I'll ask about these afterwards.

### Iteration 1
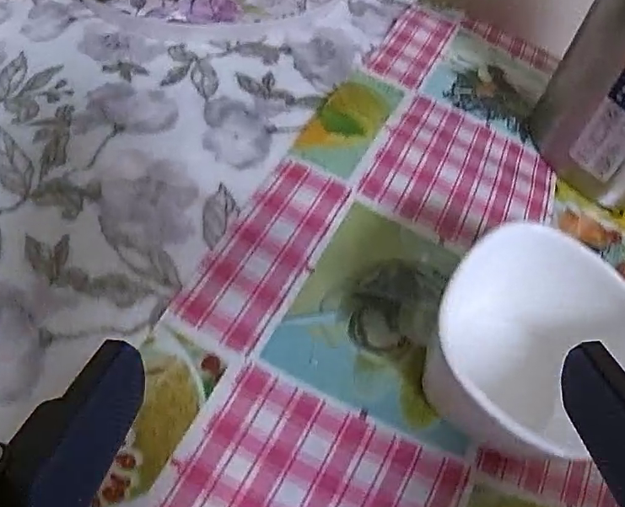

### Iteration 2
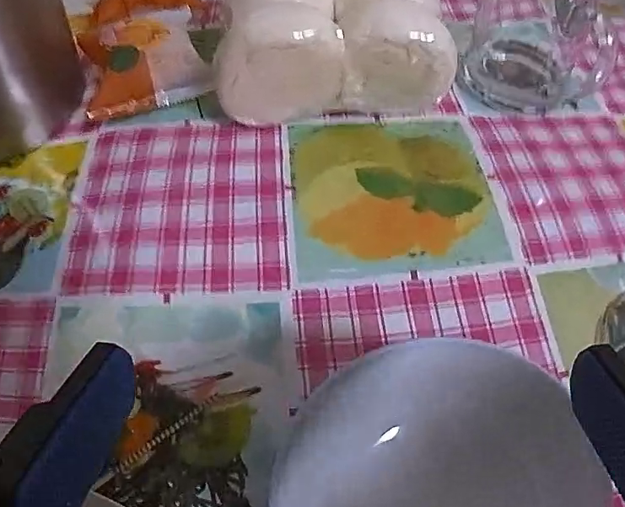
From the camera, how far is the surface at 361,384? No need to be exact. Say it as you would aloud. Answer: Eighteen centimetres
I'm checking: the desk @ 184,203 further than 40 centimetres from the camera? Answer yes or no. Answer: No
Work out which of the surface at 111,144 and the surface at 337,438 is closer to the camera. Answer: The surface at 337,438
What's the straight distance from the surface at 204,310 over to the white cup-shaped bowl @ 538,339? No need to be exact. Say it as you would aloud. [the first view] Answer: Eighteen centimetres
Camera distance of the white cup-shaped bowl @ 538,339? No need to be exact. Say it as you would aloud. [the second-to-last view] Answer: Twenty-seven centimetres
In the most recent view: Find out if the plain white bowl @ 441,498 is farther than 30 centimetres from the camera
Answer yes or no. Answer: No
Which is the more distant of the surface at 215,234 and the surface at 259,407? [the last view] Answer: The surface at 215,234
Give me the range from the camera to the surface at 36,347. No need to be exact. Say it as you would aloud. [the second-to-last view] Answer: Twenty-three centimetres
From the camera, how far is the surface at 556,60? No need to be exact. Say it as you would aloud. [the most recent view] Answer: Twenty-nine centimetres
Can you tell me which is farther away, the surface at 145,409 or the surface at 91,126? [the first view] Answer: The surface at 91,126
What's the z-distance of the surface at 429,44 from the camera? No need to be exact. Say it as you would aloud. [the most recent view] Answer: Twenty-eight centimetres
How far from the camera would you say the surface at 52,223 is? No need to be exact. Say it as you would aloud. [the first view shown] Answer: Twenty-seven centimetres
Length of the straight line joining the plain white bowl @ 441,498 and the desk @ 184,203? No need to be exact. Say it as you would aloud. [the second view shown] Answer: Twenty centimetres
